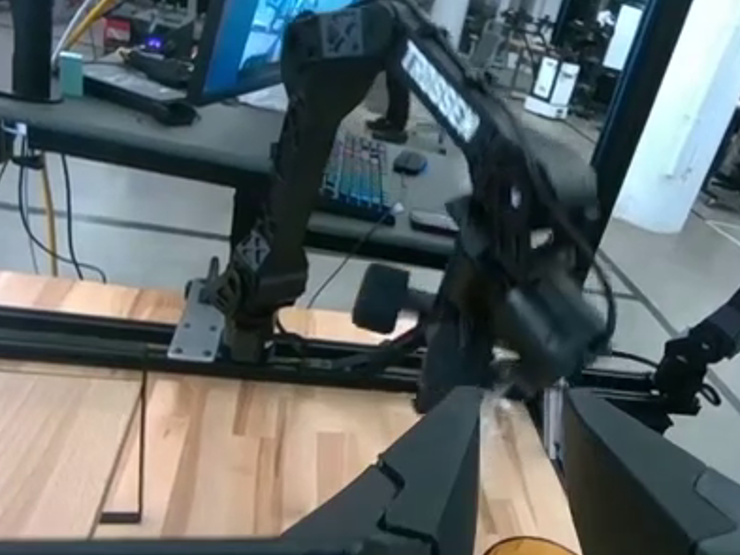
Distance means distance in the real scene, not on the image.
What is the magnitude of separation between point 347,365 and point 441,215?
478 mm

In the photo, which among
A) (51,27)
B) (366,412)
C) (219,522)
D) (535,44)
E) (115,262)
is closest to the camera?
(219,522)

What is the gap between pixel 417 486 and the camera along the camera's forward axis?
0.068m

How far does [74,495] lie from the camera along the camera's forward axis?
38.1 cm

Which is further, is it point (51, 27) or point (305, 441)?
point (51, 27)

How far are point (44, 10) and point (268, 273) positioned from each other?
0.549 metres

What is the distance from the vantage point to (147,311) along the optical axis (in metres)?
0.827

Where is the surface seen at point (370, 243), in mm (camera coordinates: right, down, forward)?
(4, -56, 1038)

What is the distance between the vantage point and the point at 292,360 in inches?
29.84

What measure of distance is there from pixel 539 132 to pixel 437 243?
0.639m

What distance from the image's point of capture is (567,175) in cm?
39.8

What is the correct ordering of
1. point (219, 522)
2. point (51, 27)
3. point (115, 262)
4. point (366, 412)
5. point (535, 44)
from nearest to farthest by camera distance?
point (219, 522)
point (366, 412)
point (51, 27)
point (115, 262)
point (535, 44)

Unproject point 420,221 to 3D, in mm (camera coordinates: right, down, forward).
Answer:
(94, -101, 1102)

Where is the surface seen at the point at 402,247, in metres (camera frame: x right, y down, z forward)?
(0.058, -0.050, 1.044)

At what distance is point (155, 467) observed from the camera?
1.982 ft

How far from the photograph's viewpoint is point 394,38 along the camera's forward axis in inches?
19.12

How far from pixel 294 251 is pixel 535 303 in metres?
0.338

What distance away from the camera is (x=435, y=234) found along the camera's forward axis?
1.082 meters

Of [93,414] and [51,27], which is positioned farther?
[51,27]

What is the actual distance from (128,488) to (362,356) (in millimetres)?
291

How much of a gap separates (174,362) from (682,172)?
423.1 cm

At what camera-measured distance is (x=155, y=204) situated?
2.830 meters

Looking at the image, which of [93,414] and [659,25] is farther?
[659,25]
